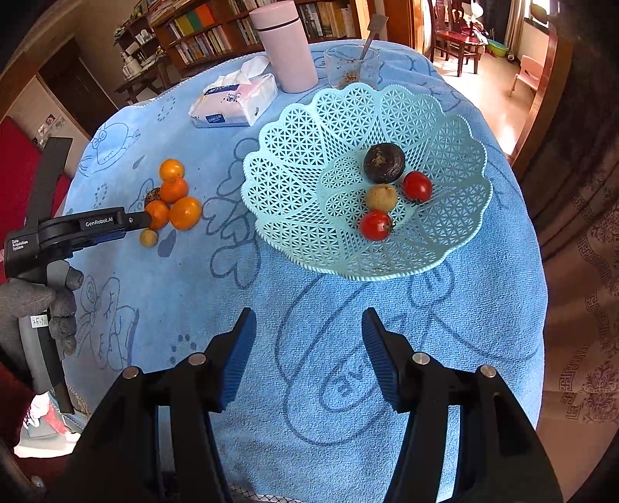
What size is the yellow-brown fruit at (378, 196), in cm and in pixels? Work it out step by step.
True span ≈ 2.8 cm
Edge pixels: (365, 194), (398, 201)
Span in the image = √((398 - 365)² + (201 - 194)²) = 34 px
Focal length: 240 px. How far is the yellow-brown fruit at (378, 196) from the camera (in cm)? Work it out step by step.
Depth = focal length · true span / span in the image = 240 · 2.8 / 34 = 19.8 cm
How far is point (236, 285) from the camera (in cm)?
21.9
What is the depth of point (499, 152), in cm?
17.9
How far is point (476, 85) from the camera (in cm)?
134.3
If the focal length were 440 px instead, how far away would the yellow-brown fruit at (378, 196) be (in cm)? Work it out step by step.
Depth = focal length · true span / span in the image = 440 · 2.8 / 34 = 36.2 cm
